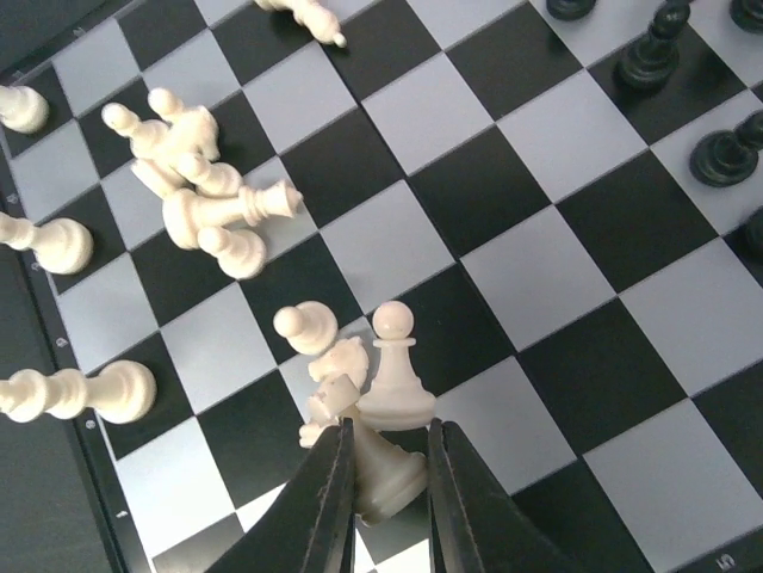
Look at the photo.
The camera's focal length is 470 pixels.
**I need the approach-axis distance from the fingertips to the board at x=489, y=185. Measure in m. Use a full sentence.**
The axial distance from the jaws to the board is 0.069 meters.

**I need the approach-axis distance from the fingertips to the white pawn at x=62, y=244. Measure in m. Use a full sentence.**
The axial distance from the jaws to the white pawn at x=62, y=244 is 0.075 meters.

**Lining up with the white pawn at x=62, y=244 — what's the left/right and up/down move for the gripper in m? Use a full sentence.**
To aim the arm at the white pawn at x=62, y=244, jog it 0.111 meters left and 0.016 meters up.

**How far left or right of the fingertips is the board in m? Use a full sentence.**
Lining my fingers up with the board takes a sideways move of 0.030 meters right.

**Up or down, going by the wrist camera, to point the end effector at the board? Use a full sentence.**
In this camera frame, the fingers aim at the board once they move up.

